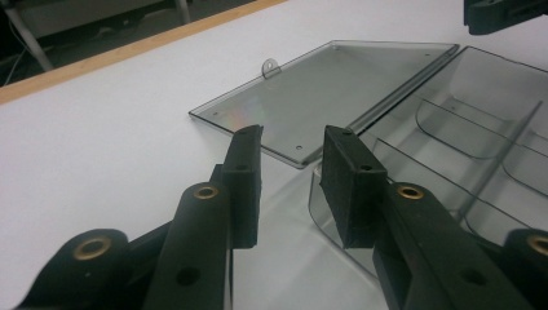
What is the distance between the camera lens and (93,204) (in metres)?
0.168

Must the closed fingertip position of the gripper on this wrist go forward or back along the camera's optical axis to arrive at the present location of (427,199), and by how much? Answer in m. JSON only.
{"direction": "back", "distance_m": 0.040}

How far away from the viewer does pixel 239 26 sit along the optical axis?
0.339 meters

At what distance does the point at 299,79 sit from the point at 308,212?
14.2 cm

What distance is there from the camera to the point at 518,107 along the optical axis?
21.0 centimetres

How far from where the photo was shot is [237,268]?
5.64 inches

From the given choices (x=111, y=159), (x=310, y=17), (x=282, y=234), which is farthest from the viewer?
(x=310, y=17)

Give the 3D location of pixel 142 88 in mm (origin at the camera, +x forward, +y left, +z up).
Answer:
(250, 118, 60)

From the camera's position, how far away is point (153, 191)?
175 millimetres

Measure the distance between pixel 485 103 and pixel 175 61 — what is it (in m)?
0.282

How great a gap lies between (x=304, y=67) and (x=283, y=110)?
0.232ft

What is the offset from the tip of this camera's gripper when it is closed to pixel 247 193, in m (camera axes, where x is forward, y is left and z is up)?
(-0.033, 0.017, -0.009)

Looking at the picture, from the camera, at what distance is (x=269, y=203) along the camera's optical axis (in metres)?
0.170

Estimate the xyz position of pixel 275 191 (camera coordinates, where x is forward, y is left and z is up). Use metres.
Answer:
(0.176, -0.001, -0.023)

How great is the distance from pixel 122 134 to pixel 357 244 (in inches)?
7.52

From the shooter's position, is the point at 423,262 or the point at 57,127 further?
the point at 57,127

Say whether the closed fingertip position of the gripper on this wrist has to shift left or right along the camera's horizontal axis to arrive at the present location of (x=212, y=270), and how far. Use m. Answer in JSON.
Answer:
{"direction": "left", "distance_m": 0.021}

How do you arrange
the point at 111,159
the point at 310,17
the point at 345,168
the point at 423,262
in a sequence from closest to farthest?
the point at 423,262
the point at 345,168
the point at 111,159
the point at 310,17

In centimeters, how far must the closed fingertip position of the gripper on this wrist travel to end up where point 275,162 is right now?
8.2

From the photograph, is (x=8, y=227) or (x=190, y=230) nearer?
(x=190, y=230)

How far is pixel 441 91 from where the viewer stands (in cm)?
24.0

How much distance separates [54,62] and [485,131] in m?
1.932

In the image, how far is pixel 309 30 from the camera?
33.3cm

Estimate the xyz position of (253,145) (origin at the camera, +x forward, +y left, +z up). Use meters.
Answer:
(0.093, 0.007, 0.003)

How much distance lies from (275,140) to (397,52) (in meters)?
0.188

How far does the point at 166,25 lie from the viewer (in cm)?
180.7

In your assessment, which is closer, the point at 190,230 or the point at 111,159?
the point at 190,230
